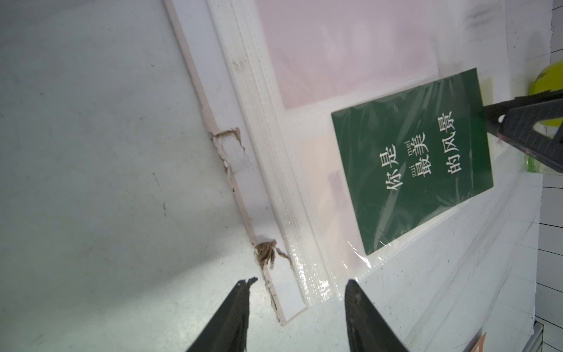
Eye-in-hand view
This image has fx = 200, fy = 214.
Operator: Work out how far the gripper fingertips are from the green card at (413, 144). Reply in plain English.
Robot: 5.3 in away.
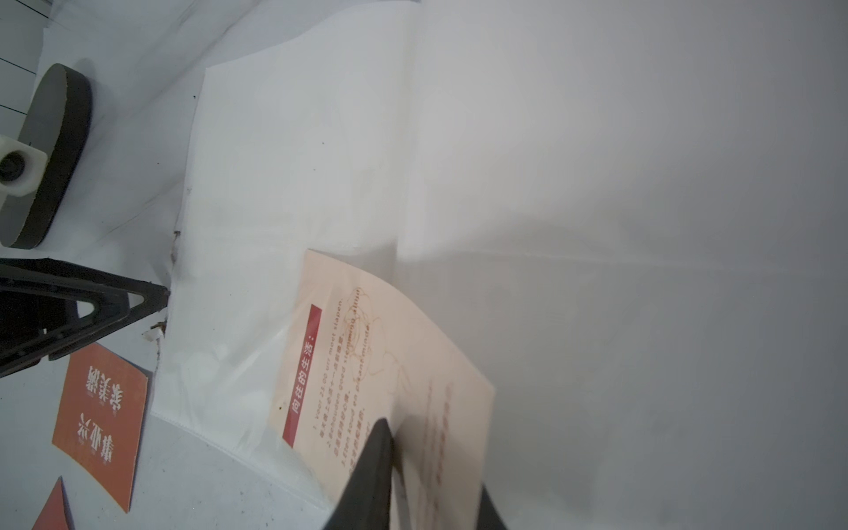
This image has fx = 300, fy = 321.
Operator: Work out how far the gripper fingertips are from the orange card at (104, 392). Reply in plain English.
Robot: 12.6 in away.
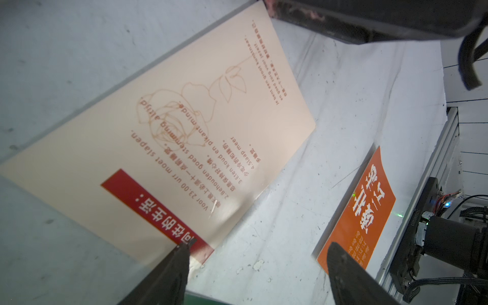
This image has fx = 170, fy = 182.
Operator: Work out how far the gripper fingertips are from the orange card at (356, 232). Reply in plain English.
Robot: 6.1 in away.
